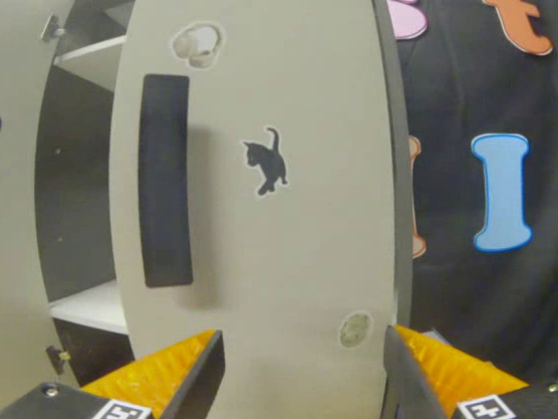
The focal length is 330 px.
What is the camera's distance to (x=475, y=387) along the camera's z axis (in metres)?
0.08

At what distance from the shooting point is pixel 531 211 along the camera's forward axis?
601 millimetres

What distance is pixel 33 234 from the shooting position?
0.38 m

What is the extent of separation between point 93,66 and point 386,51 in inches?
18.87

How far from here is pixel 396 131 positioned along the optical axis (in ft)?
0.93

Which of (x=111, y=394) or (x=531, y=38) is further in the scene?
(x=531, y=38)

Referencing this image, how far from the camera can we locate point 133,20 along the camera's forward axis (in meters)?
0.21

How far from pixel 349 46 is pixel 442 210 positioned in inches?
20.63

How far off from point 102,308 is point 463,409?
495 mm

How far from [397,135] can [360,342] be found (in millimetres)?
232

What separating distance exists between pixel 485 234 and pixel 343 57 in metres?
0.61

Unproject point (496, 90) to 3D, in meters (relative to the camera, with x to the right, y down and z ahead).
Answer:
(0.523, -0.325, 0.598)

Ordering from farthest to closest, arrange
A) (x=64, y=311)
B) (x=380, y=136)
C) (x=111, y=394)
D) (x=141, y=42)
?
1. (x=64, y=311)
2. (x=380, y=136)
3. (x=141, y=42)
4. (x=111, y=394)

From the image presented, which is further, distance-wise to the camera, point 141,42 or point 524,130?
point 524,130

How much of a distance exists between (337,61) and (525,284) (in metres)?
0.77

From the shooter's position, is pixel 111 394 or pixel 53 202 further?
pixel 53 202

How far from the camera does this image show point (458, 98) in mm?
625

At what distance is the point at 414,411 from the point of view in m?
0.09

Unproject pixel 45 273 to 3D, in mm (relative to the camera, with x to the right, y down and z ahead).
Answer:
(-370, 117, 399)

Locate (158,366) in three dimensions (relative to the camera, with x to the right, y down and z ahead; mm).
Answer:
(-50, 72, 110)

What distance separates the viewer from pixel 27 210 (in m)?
0.36

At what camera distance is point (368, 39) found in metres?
0.28

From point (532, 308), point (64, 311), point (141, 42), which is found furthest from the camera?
point (532, 308)
